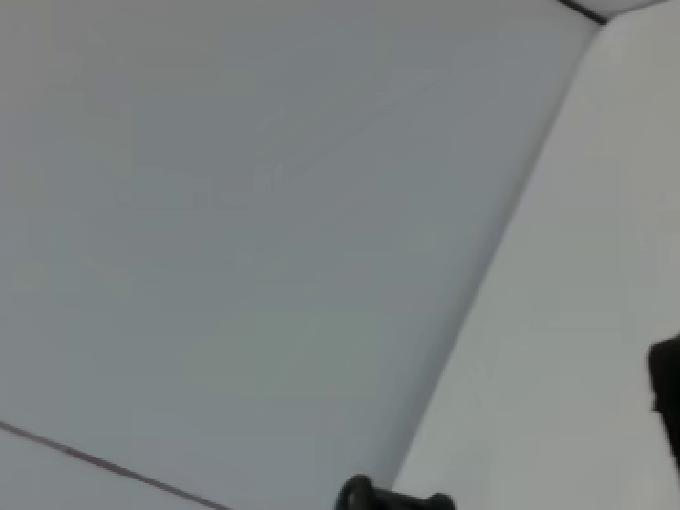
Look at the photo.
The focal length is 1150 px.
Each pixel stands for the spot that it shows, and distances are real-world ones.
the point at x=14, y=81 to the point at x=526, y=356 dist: 14.1 inches
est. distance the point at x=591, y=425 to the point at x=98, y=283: 12.4 inches
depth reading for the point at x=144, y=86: 28.9 inches
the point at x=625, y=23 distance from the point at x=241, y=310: 12.8 inches
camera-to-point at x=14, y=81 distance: 27.8 inches
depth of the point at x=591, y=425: 24.8 inches
